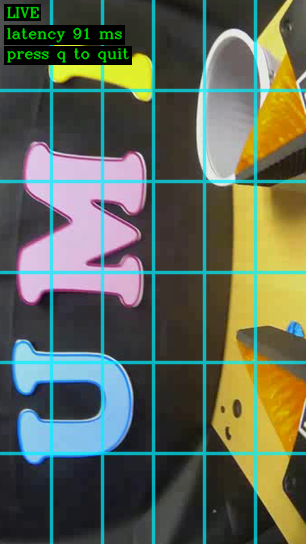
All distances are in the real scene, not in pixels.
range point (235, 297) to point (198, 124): 500 millimetres
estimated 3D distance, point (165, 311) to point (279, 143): 624 millimetres
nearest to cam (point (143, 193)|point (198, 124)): point (198, 124)
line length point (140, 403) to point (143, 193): 532 millimetres
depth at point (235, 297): 774 millimetres
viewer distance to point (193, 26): 674 millimetres
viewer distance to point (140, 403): 695 millimetres
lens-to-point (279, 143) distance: 102 millimetres
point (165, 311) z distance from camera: 707 millimetres
